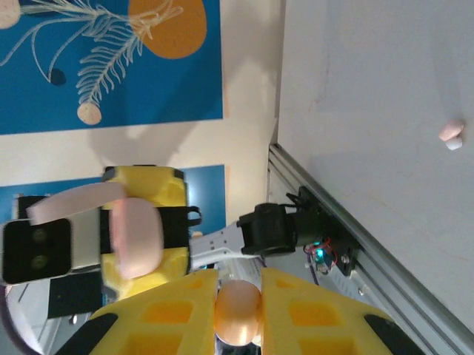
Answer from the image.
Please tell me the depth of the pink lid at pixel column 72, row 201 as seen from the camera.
0.135m.

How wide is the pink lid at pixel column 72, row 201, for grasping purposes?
0.012m.

